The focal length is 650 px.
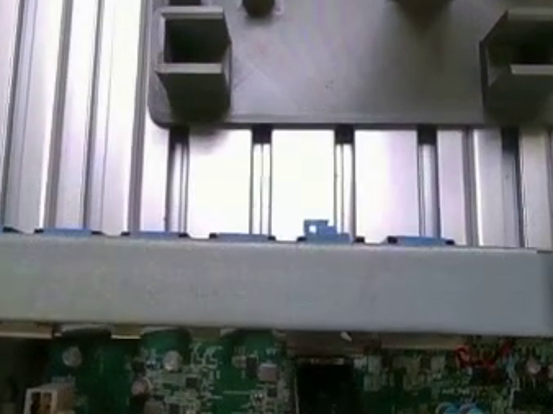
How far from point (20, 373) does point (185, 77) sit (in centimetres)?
13.9

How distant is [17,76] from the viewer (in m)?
0.307

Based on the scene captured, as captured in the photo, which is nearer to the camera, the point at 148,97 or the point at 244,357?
the point at 244,357

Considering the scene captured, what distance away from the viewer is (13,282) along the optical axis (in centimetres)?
12.3

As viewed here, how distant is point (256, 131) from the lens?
308mm

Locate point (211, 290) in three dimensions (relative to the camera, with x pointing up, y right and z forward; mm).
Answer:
(-16, -12, 123)

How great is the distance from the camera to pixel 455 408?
0.849ft

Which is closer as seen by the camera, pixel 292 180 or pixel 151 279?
pixel 151 279

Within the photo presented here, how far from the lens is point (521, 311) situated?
122 millimetres

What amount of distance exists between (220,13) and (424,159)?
0.386ft

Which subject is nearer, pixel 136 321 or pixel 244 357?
pixel 136 321

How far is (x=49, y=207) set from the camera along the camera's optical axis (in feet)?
0.975

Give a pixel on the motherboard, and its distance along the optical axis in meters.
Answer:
(537,393), 0.265 meters

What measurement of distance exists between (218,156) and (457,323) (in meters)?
0.198

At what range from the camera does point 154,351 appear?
27.1cm

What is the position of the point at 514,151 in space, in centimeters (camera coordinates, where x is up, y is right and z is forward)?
(2.7, 11.4, 30.8)

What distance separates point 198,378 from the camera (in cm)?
26.9

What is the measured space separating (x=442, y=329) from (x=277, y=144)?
194 mm
